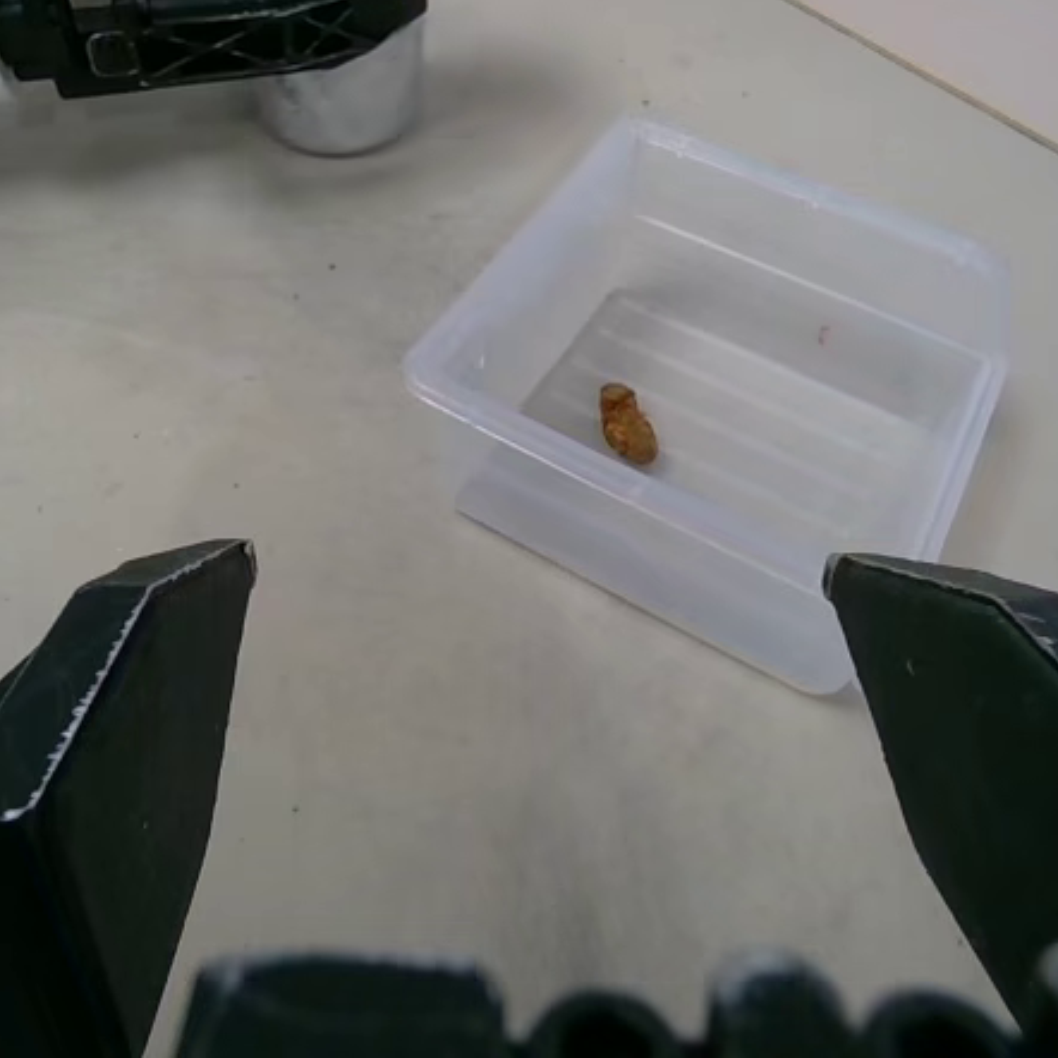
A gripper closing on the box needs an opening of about 11.9 cm.
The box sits 25.7 cm from the camera.
